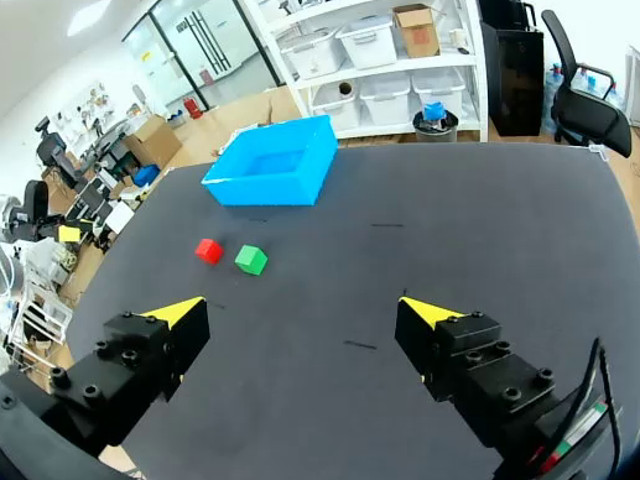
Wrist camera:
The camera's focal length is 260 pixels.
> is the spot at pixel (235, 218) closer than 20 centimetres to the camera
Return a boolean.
False
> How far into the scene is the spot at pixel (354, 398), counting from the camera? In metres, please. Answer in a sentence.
In camera coordinates, the spot at pixel (354, 398) has a depth of 0.228 metres.
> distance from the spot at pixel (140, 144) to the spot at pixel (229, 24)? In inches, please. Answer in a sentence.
The spot at pixel (140, 144) and the spot at pixel (229, 24) sit about 82.3 inches from each other.
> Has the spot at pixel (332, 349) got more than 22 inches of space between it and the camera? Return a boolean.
False
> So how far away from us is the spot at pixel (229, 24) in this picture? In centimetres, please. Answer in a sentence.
In camera coordinates, the spot at pixel (229, 24) has a depth of 249.1 centimetres.
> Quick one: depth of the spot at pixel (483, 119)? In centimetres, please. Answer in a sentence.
Along the camera's viewing axis, the spot at pixel (483, 119) is 115.9 centimetres out.
